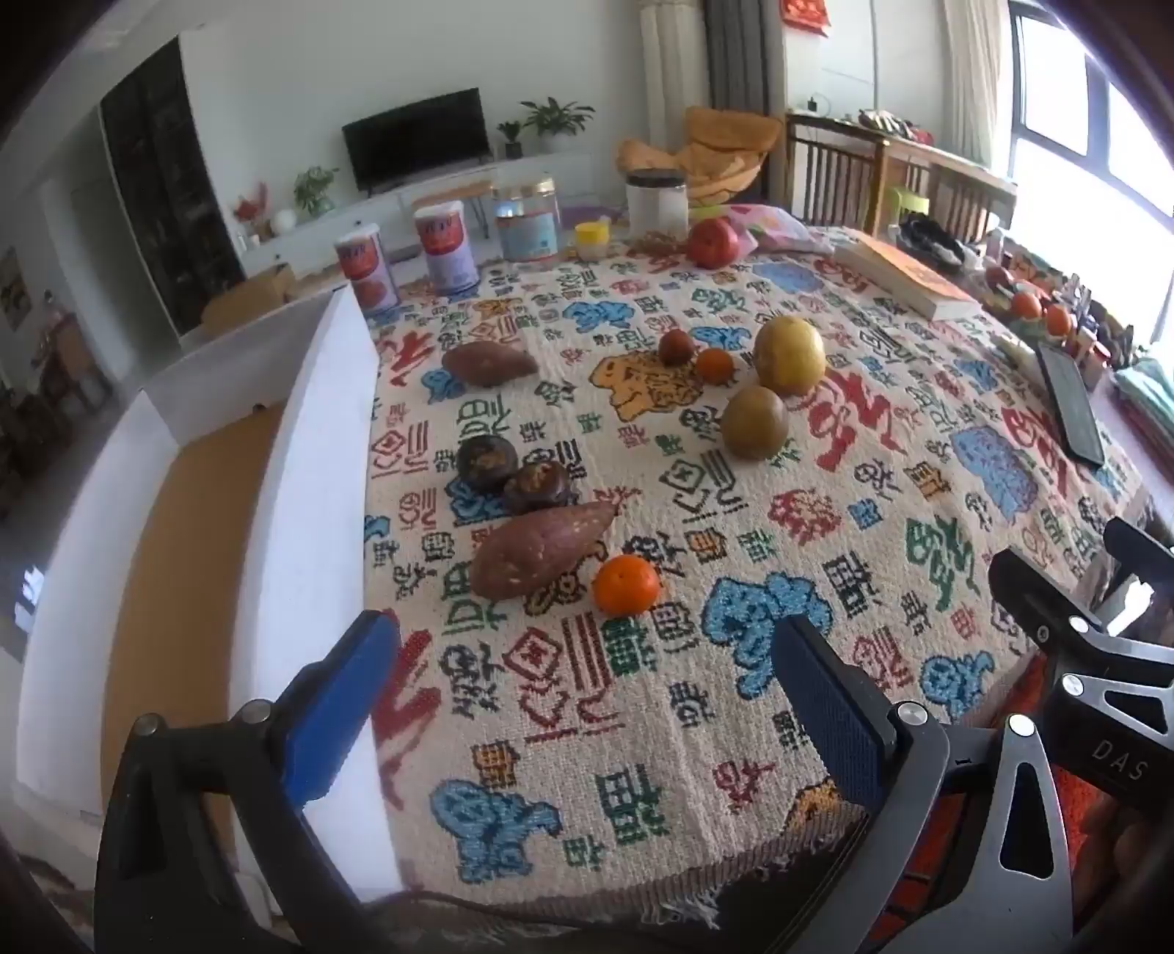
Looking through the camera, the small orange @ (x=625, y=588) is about 0.223 meters away.
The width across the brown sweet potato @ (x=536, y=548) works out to 0.037 meters.
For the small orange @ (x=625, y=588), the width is 0.035 meters.
